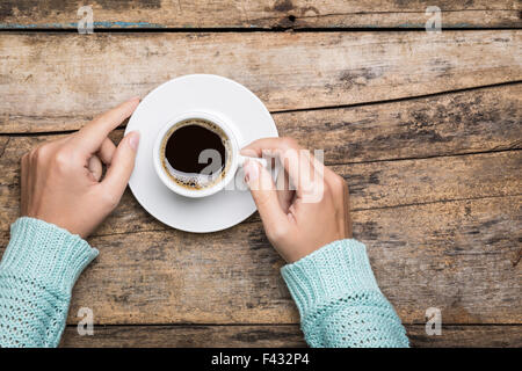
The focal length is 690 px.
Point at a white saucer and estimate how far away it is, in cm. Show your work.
Pixel: (176, 106)
Edges: (180, 228), (210, 74)
Apparent size = √((210 − 180)² + (228 − 74)²) = 157 px
Actual size ≈ 13.5 cm
Distance from the camera = focal length × actual size ÷ apparent size = 690 × 13.5 ÷ 157 = 59.3 cm
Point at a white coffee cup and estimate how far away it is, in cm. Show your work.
Pixel: (229, 168)
Edges: (152, 157), (263, 159)
Apparent size = √((263 − 152)² + (159 − 157)²) = 111 px
Actual size ≈ 9.2 cm
Distance from the camera = focal length × actual size ÷ apparent size = 690 × 9.2 ÷ 111 = 57.2 cm
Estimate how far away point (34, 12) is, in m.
0.629
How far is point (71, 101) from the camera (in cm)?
62.5
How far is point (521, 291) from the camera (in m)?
0.629
